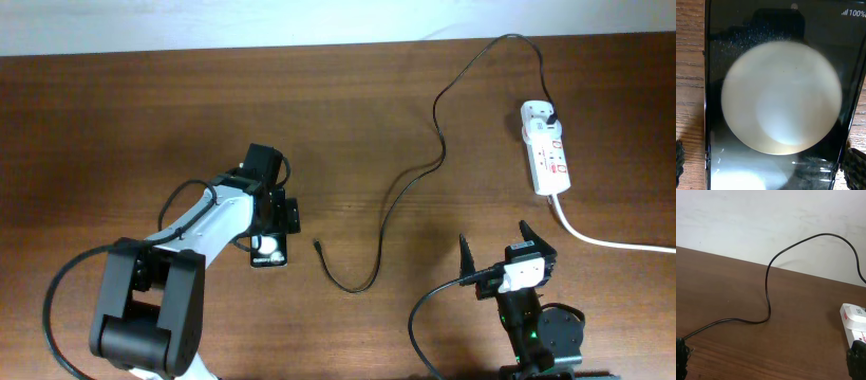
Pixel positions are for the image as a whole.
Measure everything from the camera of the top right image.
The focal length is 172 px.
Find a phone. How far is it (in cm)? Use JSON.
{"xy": [781, 100], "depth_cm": 8.0}
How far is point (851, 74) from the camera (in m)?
0.079
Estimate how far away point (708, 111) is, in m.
0.085
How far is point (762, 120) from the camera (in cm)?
8.3
